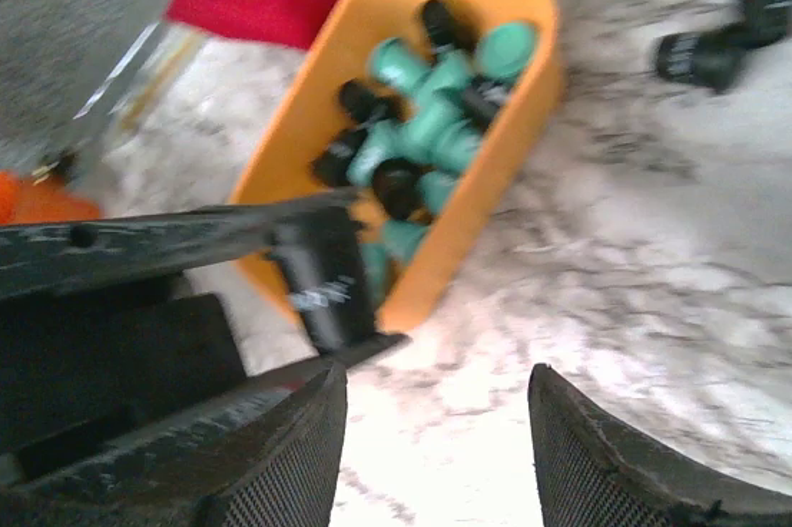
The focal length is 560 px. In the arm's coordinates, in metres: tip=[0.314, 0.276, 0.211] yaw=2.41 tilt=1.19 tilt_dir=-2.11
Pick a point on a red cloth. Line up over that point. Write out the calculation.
Red cloth: pixel (265, 5)
Where the gripper would land: (591, 428)
Gap right in the picture ≈ -0.208 m
Gap up in the picture ≈ 0.323 m
Picture right, in the arm's axes = (cos(yaw), sin(yaw)) = (cos(2.41), sin(2.41)) = (-0.744, 0.668)
Picture up, in the arm's axes = (-sin(yaw), cos(yaw)) = (-0.668, -0.744)
Move = gap right × picture right + gap up × picture up = -0.208 × (-0.744, 0.668) + 0.323 × (-0.668, -0.744) = (-0.061, -0.379) m
Goal = tip + move = (0.314, 0.276) + (-0.061, -0.379) = (0.253, -0.103) m
Distance to move = √((-0.061)² + (-0.379)²) = 0.384 m
Already lined up (within 0.02 m)? 0.384 ≥ 0.02, so no
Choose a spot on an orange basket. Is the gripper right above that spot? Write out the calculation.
Orange basket: pixel (377, 7)
Where the gripper would land: (591, 428)
Gap right in the picture ≈ -0.111 m
Gap up in the picture ≈ 0.286 m
Picture right, in the arm's axes = (cos(yaw), sin(yaw)) = (cos(2.41), sin(2.41)) = (-0.744, 0.668)
Picture up, in the arm's axes = (-sin(yaw), cos(yaw)) = (-0.668, -0.744)
Move = gap right × picture right + gap up × picture up = -0.111 × (-0.744, 0.668) + 0.286 × (-0.668, -0.744) = (-0.108, -0.287) m
Goal = tip + move = (0.314, 0.276) + (-0.108, -0.287) = (0.206, -0.011) m
Distance to move = √((-0.108)² + (-0.287)²) = 0.307 m
Lined up (within 0.02 m)? 0.307 ≥ 0.02, so no
